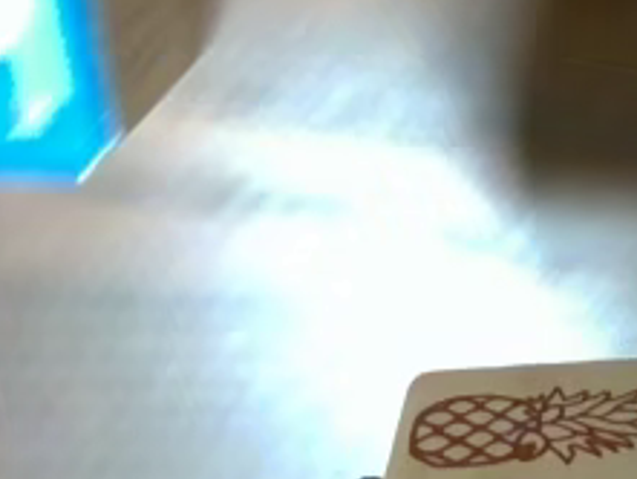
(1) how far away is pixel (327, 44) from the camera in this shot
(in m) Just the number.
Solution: 0.12
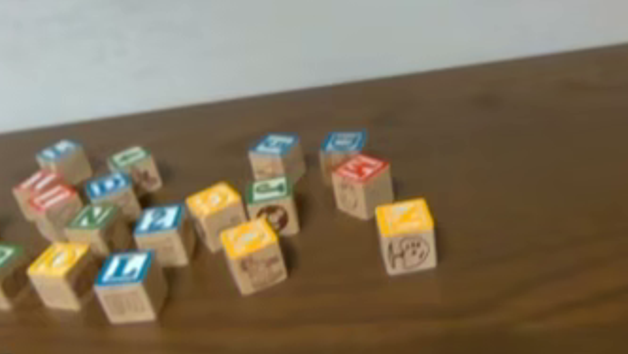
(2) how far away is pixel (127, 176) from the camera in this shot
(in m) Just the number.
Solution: 0.46
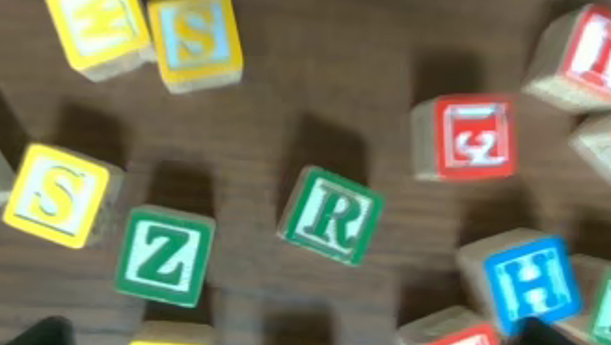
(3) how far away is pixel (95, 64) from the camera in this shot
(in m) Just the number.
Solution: 0.21
